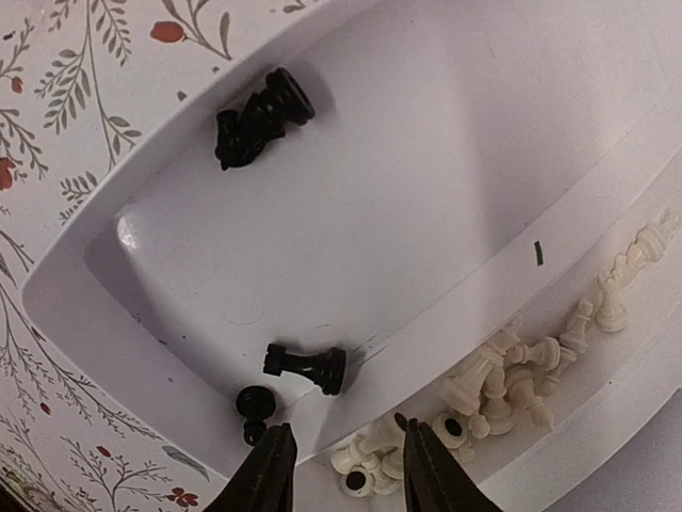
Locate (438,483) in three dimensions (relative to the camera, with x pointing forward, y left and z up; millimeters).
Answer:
(63, -20, -48)

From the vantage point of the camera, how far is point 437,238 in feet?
0.408

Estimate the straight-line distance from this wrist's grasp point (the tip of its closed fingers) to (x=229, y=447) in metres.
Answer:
0.049

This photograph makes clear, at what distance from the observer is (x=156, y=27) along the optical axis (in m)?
0.087

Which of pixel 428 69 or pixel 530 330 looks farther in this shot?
pixel 530 330

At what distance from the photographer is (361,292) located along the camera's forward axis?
127mm

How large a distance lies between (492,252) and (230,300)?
0.318 ft

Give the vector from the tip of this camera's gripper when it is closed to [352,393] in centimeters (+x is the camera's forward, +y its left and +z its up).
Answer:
(3.1, -0.2, 0.2)

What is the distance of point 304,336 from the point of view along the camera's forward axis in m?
0.129

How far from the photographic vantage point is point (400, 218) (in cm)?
12.0

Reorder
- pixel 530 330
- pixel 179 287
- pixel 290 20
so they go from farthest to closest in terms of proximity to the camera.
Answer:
pixel 530 330 → pixel 179 287 → pixel 290 20

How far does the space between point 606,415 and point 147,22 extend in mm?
274

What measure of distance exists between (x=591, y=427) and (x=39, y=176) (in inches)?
11.11

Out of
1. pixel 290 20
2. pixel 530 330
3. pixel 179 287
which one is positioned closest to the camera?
pixel 290 20

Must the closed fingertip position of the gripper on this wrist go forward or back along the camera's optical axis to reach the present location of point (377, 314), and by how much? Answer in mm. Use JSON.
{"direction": "forward", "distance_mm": 37}

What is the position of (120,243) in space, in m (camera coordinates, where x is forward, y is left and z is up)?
(0.107, 0.074, 0.003)

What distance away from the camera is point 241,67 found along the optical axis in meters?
0.096

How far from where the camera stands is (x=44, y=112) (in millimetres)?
88

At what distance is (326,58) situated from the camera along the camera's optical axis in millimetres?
99

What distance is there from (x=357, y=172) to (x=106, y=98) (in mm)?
86

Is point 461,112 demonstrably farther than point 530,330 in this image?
No

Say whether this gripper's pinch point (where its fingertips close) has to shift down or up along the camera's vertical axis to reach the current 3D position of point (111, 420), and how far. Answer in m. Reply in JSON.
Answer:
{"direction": "down", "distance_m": 0.024}

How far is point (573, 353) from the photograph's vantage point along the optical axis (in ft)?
0.462

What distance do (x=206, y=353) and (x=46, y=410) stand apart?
10.1 centimetres

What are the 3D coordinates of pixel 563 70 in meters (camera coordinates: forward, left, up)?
(0.111, -0.085, 0.071)

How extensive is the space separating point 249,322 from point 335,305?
0.101 ft
